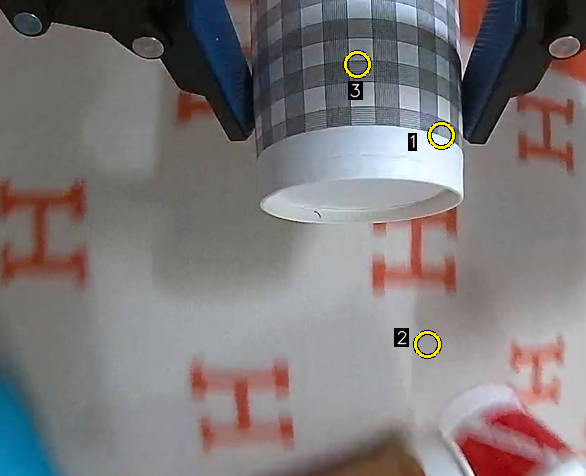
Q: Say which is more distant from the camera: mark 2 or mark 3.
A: mark 2
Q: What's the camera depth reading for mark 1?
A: 93 mm
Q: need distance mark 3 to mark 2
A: 154 mm
